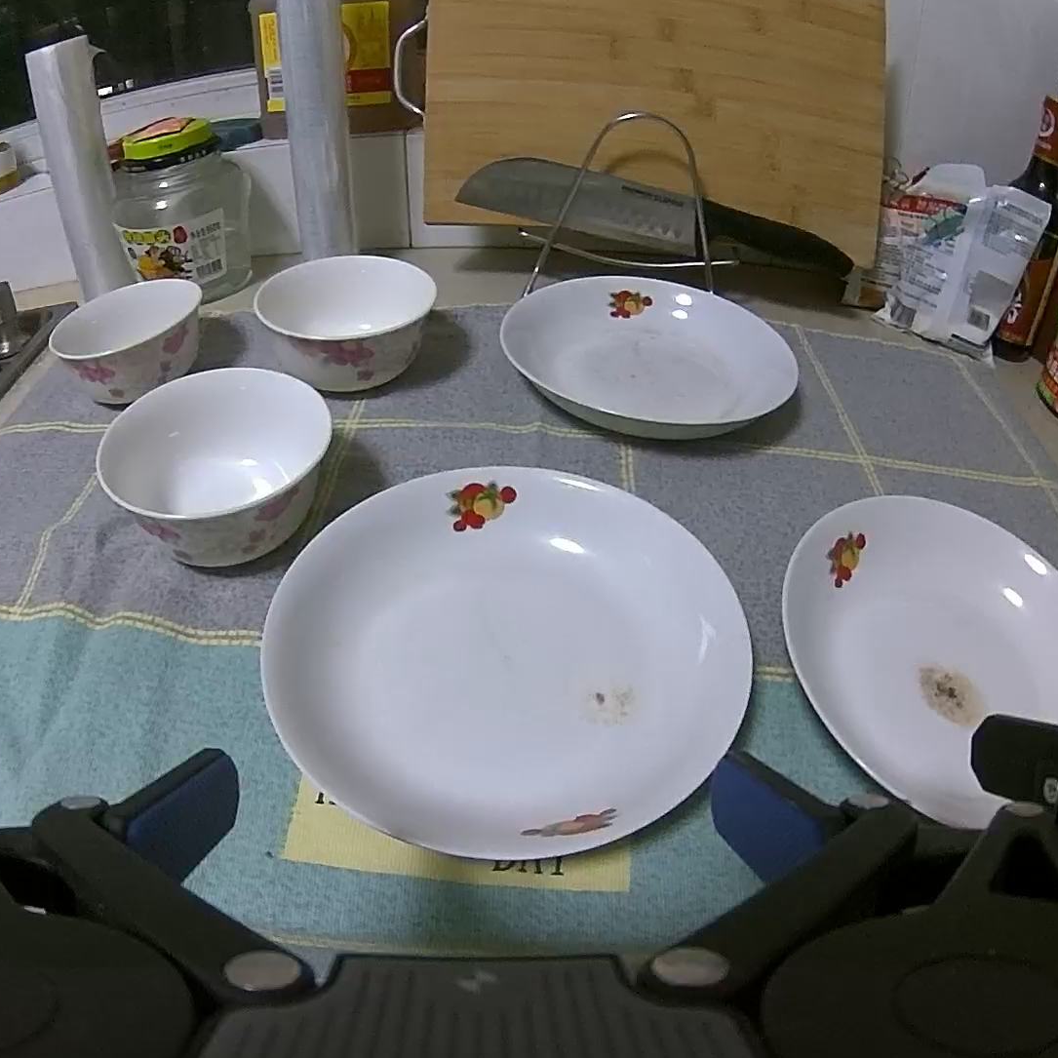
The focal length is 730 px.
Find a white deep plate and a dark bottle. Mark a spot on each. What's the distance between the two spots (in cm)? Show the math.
White deep plate: at (509, 662), depth ~ 28.7 cm
Dark bottle: at (1034, 178), depth ~ 38.9 cm
Gap in the image plane ~ 57.0 cm
Depth gap = 38.9 - 28.7 = 10.2 cm
Distance = sqrt(gap in the image plane**2 + depth gap**2) = sqrt(57.0**2 + 10.2**2) = 57.9 cm
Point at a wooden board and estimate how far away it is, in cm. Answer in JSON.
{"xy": [558, 33], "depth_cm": 41.0}
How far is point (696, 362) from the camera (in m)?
0.442
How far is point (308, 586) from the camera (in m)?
0.285
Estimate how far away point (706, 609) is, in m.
0.277
